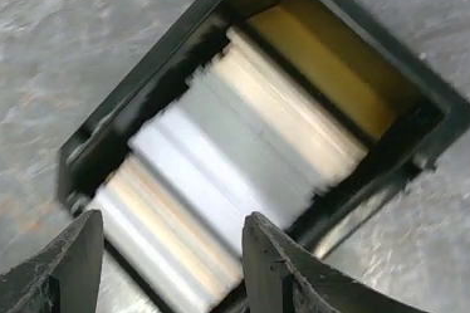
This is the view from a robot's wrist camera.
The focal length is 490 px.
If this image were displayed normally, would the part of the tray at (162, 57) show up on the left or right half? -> left
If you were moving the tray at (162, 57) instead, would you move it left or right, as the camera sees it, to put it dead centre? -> right
